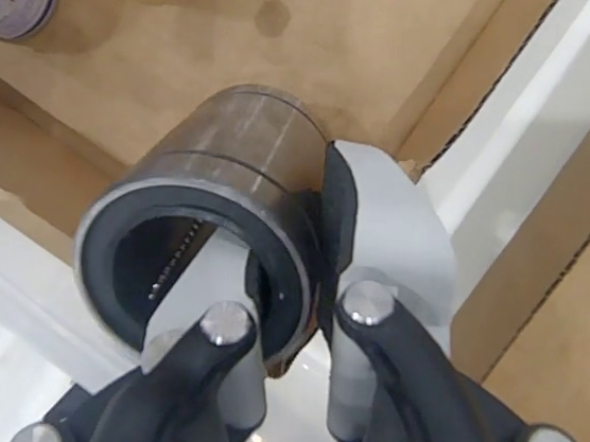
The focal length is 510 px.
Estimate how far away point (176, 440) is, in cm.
7.3
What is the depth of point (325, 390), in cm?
21.3
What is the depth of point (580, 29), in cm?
18.6
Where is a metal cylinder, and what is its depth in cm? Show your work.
Location: (242, 166)
Endpoints: (88, 212), (315, 229)
Apparent size = √((315 − 88)² + (229 − 212)²) = 228 px
True size ≈ 4.6 cm
Depth = focal length × true size / apparent size = 510 × 4.6 / 228 = 10.3 cm
